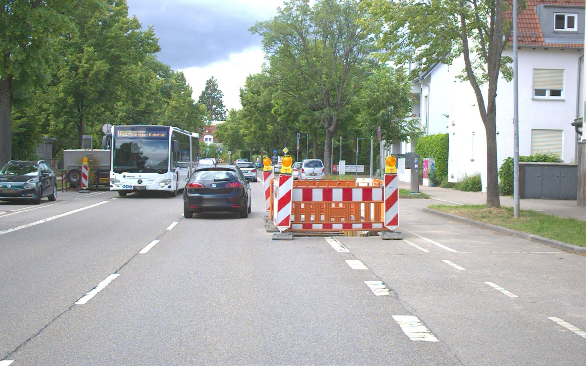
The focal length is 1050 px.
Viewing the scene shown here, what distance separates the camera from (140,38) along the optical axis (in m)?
60.0

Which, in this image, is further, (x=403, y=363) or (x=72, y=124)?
(x=72, y=124)

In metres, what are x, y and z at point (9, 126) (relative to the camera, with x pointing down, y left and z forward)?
(-2.30, 12.21, 45.36)

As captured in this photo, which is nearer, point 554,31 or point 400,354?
point 400,354

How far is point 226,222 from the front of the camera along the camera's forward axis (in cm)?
2662

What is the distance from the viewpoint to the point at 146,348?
871 centimetres

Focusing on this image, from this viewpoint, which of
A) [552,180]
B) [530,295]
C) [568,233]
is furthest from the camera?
[552,180]

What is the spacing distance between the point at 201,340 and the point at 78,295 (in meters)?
3.46

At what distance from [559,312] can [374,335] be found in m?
2.51

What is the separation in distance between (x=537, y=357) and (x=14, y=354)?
4.20 meters

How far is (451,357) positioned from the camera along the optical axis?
8.26 m

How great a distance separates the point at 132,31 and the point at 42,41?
1594cm

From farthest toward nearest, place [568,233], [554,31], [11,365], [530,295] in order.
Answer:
1. [554,31]
2. [568,233]
3. [530,295]
4. [11,365]

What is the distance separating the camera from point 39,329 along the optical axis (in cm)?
957

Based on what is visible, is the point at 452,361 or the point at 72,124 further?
the point at 72,124

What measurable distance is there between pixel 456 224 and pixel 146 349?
1802 cm

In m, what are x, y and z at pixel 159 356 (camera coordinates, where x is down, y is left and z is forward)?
(1.40, 1.05, 8.32)

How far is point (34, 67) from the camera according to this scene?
43417 mm

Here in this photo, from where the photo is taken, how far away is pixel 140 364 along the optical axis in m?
8.03

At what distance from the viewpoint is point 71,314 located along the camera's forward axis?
10504mm

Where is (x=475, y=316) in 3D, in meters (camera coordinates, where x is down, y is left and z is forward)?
(1.38, -1.87, 10.60)

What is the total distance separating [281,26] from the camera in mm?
79696

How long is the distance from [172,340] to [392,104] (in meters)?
41.9
